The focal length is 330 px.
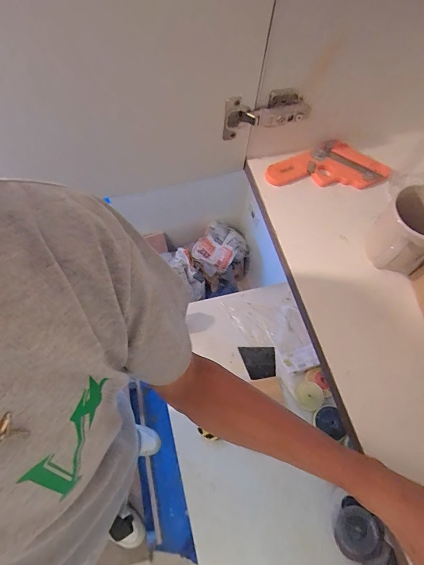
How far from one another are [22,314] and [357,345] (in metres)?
0.36

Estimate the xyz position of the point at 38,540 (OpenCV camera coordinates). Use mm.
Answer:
(-117, 174, 223)

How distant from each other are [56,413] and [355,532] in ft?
3.03

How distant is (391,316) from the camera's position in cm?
40.5

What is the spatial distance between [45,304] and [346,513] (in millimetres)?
953

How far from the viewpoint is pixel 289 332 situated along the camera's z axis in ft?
3.40

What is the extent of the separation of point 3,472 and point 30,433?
0.02 m

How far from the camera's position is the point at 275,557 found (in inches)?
31.87

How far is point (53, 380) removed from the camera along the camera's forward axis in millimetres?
194

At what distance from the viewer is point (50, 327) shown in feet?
0.62

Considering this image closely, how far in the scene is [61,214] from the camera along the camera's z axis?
0.695 ft

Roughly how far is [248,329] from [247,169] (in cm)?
63.3

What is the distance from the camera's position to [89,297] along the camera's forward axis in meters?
0.22

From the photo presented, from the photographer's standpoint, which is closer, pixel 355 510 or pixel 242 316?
pixel 355 510

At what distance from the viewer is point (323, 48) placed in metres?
0.45

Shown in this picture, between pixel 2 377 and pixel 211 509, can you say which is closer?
pixel 2 377

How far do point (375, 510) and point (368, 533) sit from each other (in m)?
0.71

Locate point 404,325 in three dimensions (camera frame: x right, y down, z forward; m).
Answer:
(0.234, 0.052, 0.400)

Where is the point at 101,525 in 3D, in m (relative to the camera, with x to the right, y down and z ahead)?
(-0.122, 0.267, 0.362)

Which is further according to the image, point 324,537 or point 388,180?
point 324,537

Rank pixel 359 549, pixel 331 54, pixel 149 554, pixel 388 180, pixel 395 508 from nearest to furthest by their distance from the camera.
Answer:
1. pixel 395 508
2. pixel 331 54
3. pixel 388 180
4. pixel 359 549
5. pixel 149 554

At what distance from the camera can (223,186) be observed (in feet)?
5.66

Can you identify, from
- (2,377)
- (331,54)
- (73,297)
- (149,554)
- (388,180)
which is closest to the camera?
(2,377)
